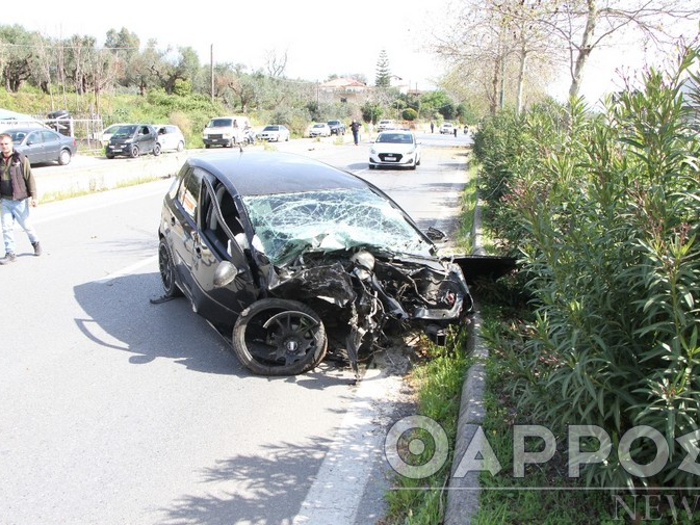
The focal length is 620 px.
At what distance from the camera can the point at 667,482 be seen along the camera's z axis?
110 inches

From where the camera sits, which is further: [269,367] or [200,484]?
[269,367]

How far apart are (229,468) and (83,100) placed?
46.9m

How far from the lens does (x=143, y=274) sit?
8.20m

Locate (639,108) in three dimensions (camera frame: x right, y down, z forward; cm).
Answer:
(130, -69, 278)

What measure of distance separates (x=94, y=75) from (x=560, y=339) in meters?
43.4

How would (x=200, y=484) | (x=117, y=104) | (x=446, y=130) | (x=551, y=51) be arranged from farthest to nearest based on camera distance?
1. (x=446, y=130)
2. (x=117, y=104)
3. (x=551, y=51)
4. (x=200, y=484)

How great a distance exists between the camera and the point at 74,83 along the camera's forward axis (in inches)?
1808

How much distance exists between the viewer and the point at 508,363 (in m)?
3.50

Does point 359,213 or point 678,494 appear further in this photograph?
point 359,213

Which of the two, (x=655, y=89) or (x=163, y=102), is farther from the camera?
(x=163, y=102)

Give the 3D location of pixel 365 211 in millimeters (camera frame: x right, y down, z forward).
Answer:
(155, -505, 6126)

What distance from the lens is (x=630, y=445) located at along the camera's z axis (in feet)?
8.92

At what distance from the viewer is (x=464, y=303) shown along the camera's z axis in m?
5.38

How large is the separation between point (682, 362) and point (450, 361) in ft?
9.15

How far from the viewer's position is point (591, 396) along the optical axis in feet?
9.08

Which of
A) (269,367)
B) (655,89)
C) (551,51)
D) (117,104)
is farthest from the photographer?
(117,104)

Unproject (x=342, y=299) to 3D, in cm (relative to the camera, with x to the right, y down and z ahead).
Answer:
(-6, 30, 494)

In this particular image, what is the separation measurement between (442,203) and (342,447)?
12052 mm

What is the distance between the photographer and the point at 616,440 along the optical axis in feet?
8.94

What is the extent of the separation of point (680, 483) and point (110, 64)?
5017 centimetres

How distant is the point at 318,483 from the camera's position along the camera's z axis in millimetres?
3708

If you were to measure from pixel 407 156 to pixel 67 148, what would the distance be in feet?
45.2
